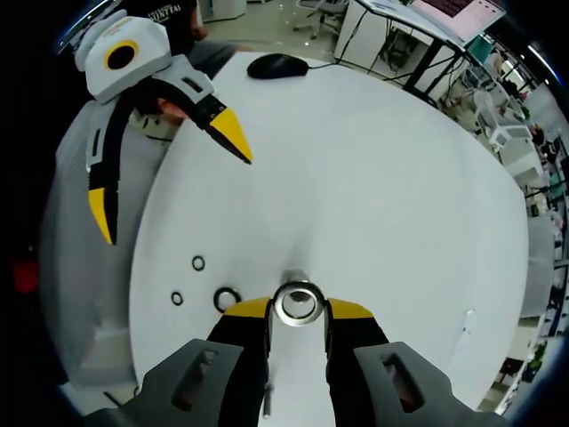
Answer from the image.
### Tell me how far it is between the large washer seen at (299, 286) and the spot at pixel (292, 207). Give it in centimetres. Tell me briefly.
Straight line: 11.6 centimetres.

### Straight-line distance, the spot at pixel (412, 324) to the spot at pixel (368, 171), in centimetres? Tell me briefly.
Just about 23.6 centimetres.

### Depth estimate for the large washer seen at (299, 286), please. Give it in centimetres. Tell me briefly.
That's 12.6 centimetres.

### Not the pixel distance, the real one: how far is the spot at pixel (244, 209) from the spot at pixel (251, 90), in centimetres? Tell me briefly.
About 21.0 centimetres, straight-line.

